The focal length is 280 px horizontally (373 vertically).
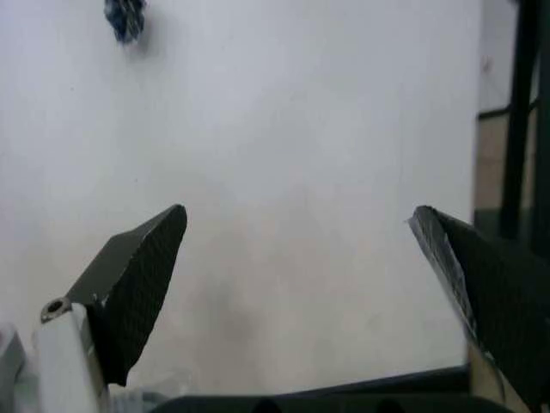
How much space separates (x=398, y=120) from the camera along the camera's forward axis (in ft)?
1.443

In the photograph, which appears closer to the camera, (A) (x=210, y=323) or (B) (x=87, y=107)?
(B) (x=87, y=107)

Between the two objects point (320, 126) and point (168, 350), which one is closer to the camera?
point (320, 126)

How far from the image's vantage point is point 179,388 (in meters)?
0.575

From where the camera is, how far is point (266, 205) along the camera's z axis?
0.478 m

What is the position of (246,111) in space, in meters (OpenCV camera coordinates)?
(-0.042, -0.116, 0.443)

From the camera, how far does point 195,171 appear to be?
468mm

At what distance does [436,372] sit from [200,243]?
49.9cm

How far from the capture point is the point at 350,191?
1.537 ft

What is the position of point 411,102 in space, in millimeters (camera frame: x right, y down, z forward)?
(216, -124, 433)

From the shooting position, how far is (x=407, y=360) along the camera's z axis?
0.547m

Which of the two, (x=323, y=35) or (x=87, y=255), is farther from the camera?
(x=87, y=255)

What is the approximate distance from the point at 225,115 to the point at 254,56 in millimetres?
82

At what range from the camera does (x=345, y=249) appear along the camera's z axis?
494 mm

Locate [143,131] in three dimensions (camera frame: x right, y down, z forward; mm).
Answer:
(-210, -95, 454)

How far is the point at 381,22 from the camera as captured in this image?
0.408 m

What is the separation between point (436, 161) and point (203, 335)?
48.0cm

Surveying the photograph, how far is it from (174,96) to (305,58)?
21.0cm

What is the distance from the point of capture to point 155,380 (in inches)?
22.62

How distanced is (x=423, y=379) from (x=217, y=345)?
41.3 centimetres

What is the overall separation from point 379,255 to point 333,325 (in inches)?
5.28
